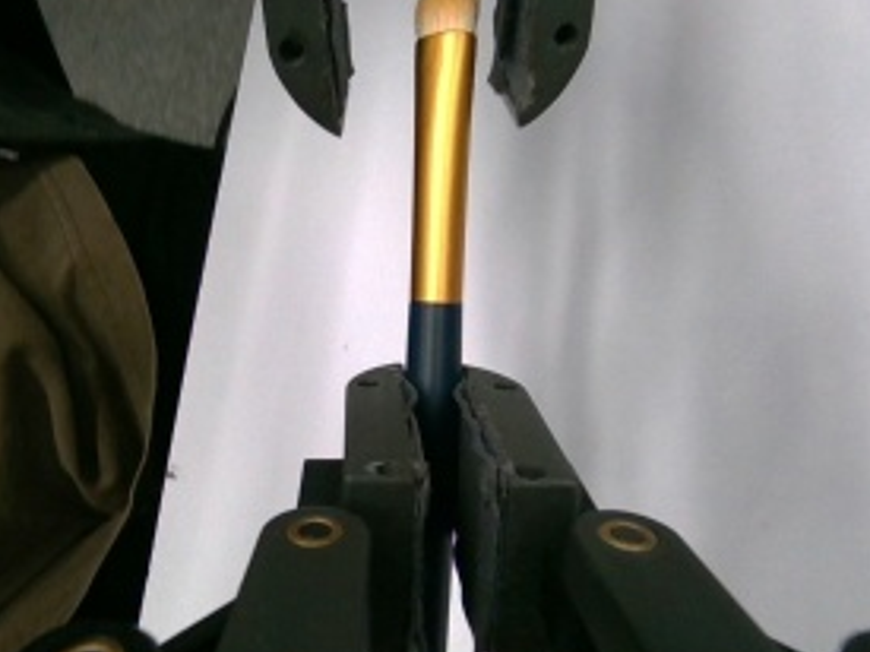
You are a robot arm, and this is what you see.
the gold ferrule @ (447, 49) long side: 0.031 metres
